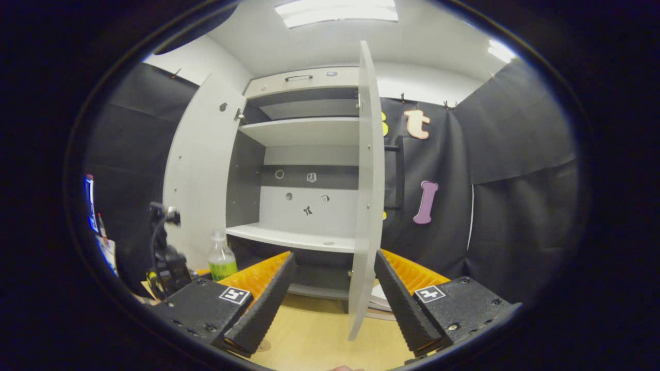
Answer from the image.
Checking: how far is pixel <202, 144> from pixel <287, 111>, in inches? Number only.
17.5

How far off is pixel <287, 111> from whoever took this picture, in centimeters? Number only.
66.8

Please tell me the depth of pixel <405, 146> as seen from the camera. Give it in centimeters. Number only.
94.2

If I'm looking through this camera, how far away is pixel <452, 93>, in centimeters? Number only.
98.4

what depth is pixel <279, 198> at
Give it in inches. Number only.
29.6

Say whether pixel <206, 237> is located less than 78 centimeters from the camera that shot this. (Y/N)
Y

